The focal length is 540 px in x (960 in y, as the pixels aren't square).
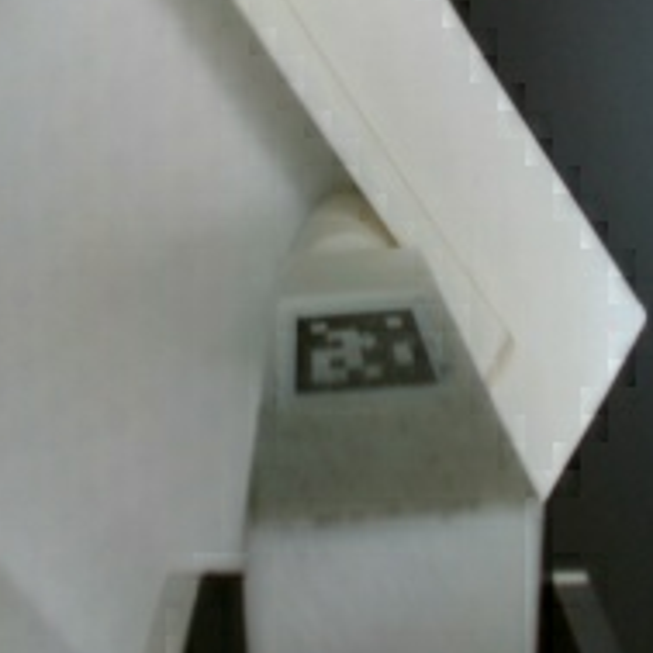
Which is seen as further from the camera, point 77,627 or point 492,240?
point 77,627

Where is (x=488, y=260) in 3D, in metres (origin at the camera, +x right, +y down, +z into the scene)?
(0.034, -0.008, 0.115)

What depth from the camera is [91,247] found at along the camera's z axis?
0.146m

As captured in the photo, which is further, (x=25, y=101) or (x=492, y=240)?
(x=25, y=101)

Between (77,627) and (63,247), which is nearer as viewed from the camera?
(63,247)

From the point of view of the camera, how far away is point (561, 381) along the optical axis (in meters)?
0.119

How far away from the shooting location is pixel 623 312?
0.116m

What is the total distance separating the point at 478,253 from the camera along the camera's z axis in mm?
115

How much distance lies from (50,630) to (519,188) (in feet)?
0.499

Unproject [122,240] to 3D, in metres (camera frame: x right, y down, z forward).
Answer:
(-0.054, -0.013, 0.145)

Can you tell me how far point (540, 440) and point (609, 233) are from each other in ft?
0.142

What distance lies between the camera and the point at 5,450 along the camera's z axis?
0.520 feet

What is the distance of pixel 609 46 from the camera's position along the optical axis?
0.439ft

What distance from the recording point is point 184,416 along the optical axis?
15.3cm

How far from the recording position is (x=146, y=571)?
0.163 metres

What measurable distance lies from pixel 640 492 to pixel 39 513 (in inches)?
6.80

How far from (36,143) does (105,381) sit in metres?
0.039

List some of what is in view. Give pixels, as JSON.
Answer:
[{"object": "leg", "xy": [378, 516]}]
